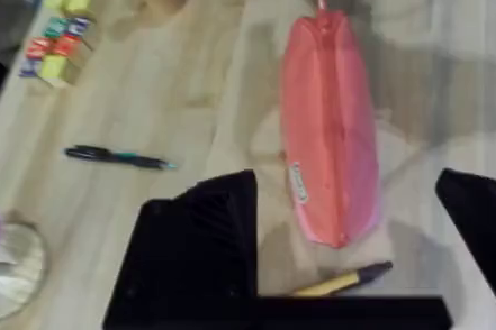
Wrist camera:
Query: Looking at the picture, what's the actual width of the bag, in mm? Format: JSON
Result: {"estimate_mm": 87}
Query: Which is further off, the bag or the black pen? Format: JSON
Result: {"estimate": "black pen"}
